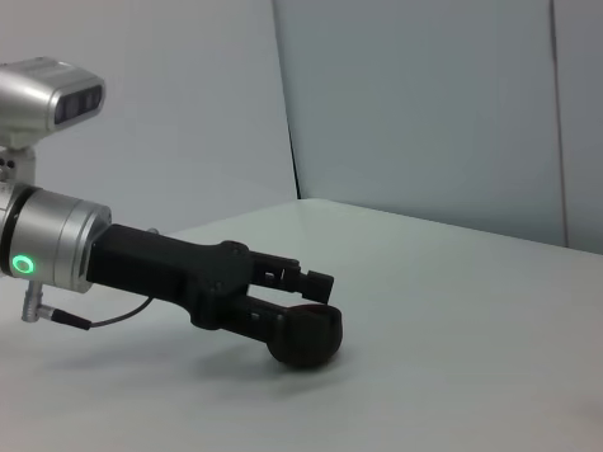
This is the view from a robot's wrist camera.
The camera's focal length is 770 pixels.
**Question:** What is the depth value of point (220,71)? (in centimeters)
**Answer:** 88.9 centimeters

**Question:** What is the depth value of point (566,104)? (in centimeters)
**Answer:** 63.7 centimeters

**Question:** What is the depth value of point (456,180)? (in centimeters)
**Answer:** 76.3 centimeters

**Question:** What is the depth value of the green light at (23,265)? (in centimeters)
**Answer:** 44.9 centimeters

**Question:** What is the depth value of point (132,94)? (in centimeters)
**Answer:** 83.8 centimeters

**Question:** What is the depth value of point (215,216)? (in centimeters)
**Answer:** 91.6 centimeters

